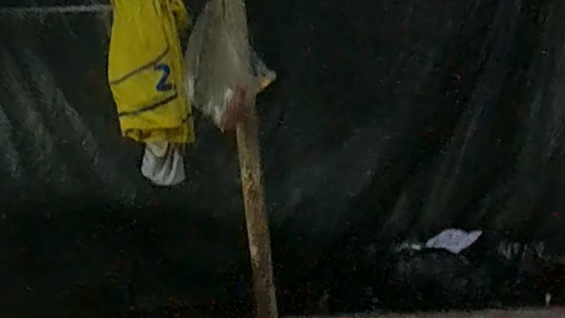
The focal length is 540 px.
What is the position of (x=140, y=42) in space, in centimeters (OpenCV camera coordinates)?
(-34.7, -28.2, 137.0)

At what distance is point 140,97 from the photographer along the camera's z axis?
1351 mm

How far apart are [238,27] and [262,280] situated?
0.70 m

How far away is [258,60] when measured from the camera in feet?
4.68

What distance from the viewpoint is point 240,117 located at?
1451 millimetres

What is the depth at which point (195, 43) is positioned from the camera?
4.449 feet

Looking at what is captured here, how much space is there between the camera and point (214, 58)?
1.36 metres

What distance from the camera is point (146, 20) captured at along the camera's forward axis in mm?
1362

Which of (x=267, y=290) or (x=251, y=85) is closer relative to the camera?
(x=251, y=85)

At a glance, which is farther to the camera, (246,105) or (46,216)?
(246,105)

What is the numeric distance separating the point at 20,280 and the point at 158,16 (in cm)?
68.9

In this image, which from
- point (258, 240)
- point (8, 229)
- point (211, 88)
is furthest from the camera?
point (258, 240)

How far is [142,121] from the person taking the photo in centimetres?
138.1

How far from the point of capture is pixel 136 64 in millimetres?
1366

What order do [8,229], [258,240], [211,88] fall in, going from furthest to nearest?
1. [258,240]
2. [211,88]
3. [8,229]

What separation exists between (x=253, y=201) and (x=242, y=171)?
106 millimetres

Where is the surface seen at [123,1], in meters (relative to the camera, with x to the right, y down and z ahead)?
(-0.373, -0.369, 1.331)

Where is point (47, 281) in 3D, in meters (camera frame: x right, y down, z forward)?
(-0.507, 0.264, 1.171)

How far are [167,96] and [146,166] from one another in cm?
20.8

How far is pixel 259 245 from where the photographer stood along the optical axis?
1.52m

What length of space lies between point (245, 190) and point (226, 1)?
0.48 m

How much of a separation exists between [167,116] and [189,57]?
164 millimetres

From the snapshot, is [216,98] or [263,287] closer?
[216,98]
